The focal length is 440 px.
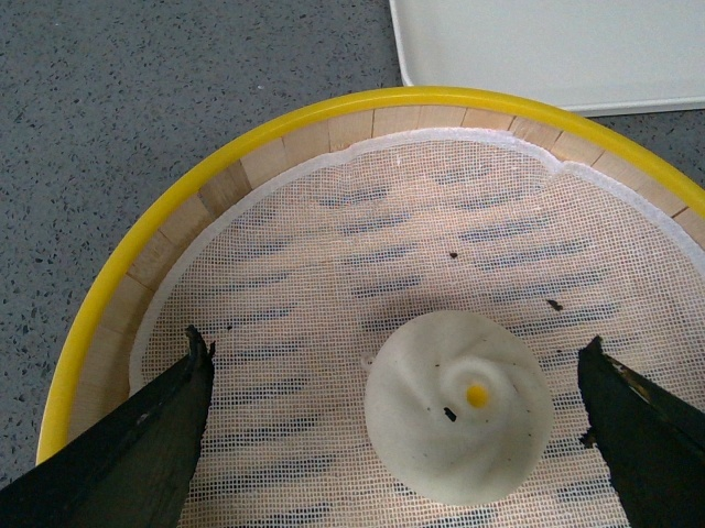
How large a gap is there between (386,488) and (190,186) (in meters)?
0.12

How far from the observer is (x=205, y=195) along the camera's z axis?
0.492 ft

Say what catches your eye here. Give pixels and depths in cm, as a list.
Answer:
- basket (551,50): 25.2 cm
- bun (457,408): 11.5 cm

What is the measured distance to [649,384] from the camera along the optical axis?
85mm

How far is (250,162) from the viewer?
0.15 metres

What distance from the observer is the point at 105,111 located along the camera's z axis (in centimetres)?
23.4

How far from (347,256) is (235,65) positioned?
0.14 meters

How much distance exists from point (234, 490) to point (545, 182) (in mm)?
155

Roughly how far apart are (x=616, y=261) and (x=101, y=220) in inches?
8.80

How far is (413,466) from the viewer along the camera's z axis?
116mm

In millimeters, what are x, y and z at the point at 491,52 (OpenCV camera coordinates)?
(80, -126, 251)

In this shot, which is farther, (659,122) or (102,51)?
(102,51)

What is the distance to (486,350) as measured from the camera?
0.12 meters

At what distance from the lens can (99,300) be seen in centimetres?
12.9

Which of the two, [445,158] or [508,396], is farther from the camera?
[445,158]

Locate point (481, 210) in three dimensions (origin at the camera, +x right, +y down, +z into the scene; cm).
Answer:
(5.2, -2.4, 17.6)

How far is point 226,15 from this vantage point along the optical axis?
259 millimetres

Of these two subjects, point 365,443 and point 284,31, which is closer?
point 365,443
